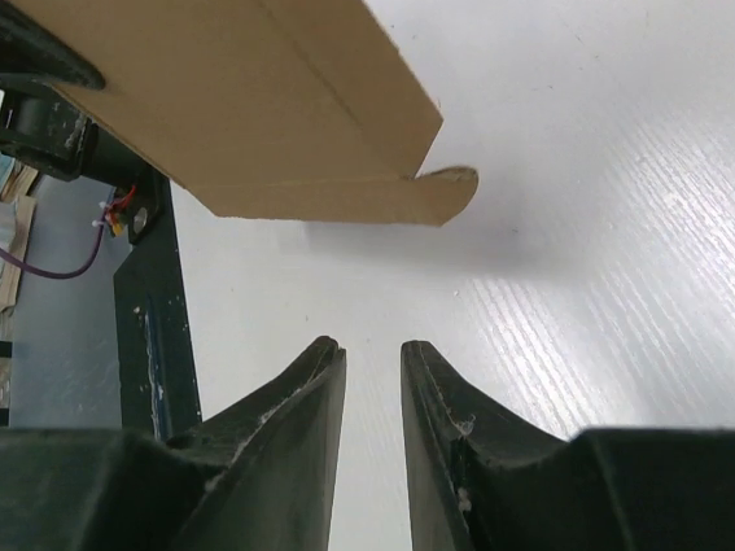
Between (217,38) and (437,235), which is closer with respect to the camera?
(217,38)

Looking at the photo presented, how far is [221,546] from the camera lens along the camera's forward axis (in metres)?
0.04

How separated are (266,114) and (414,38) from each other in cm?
19.6

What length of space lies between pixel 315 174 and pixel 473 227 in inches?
4.05

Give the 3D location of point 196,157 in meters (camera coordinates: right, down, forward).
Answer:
(-0.091, -0.063, 0.274)

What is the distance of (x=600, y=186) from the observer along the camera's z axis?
0.782 feet

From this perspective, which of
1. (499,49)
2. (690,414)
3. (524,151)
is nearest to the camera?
(690,414)

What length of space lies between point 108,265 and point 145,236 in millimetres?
97

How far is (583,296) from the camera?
0.761 ft

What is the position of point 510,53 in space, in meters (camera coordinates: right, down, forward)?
(0.082, -0.127, 0.291)

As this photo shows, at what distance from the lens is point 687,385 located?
196mm

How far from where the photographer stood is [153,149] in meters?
0.29

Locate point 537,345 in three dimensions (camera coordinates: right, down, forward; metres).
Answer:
(0.082, 0.034, 0.242)

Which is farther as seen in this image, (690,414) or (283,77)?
(690,414)

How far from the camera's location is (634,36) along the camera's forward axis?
24.3 centimetres

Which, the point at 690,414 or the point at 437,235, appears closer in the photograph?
the point at 690,414

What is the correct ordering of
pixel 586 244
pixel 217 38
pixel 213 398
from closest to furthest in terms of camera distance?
1. pixel 217 38
2. pixel 586 244
3. pixel 213 398

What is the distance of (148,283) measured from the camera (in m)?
0.55

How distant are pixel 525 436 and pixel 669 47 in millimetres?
233

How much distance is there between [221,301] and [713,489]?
17.25 inches

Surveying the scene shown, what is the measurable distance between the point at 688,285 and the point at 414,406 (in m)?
0.16

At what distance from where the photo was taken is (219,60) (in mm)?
180

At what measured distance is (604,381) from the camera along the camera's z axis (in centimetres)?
21.8
